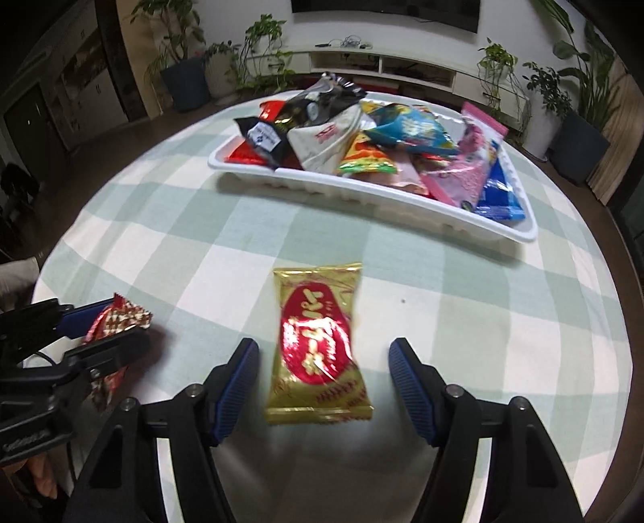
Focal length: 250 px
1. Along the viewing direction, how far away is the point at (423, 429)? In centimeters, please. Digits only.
6.8
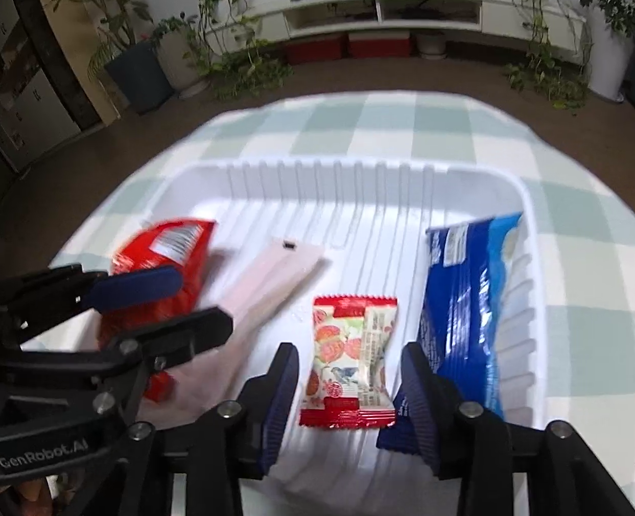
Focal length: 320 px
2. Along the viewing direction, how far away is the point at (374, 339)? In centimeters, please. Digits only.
13.8
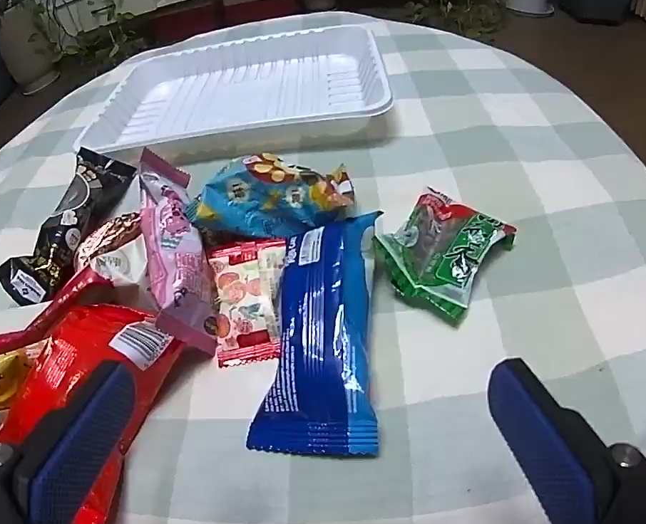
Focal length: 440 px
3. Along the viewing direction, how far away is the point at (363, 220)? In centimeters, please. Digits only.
21.9
